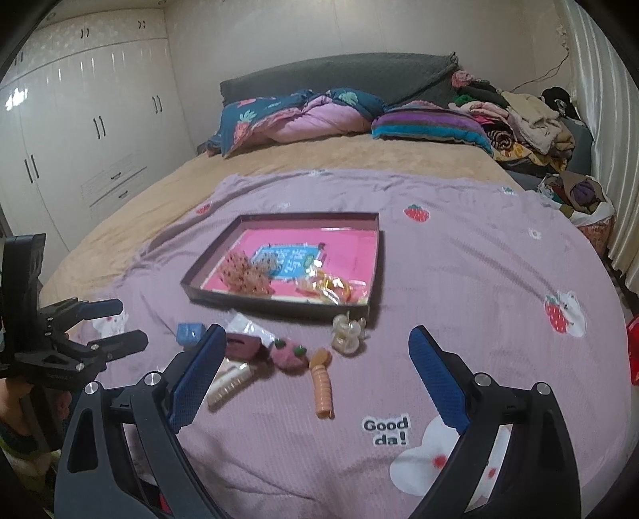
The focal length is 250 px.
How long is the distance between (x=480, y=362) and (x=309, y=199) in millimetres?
506

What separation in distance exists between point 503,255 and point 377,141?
0.906 meters

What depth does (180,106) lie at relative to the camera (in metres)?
2.143

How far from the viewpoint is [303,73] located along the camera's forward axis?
64.18 inches

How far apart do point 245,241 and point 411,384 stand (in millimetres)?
410

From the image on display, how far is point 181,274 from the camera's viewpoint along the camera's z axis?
1.431ft

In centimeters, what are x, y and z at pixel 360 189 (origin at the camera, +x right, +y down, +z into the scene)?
(11.0, -18.6, 60.4)

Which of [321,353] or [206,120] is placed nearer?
[321,353]

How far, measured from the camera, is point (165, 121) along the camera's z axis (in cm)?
202.0

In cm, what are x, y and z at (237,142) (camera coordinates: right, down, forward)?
(-47.1, -70.0, 126.2)

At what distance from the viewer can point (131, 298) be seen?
395 mm

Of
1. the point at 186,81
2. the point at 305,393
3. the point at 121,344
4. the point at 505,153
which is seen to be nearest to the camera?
the point at 121,344

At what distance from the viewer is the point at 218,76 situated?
73.84 inches

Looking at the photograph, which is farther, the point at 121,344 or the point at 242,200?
the point at 242,200

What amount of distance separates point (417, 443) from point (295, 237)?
0.401 m

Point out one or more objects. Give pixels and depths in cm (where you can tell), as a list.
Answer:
- lilac blanket [459, 255]: 35.9 cm
- white wardrobe [80, 119]
- spotted scrunchie [245, 275]: 36.6 cm

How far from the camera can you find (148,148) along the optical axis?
1912mm

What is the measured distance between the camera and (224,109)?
4.210ft
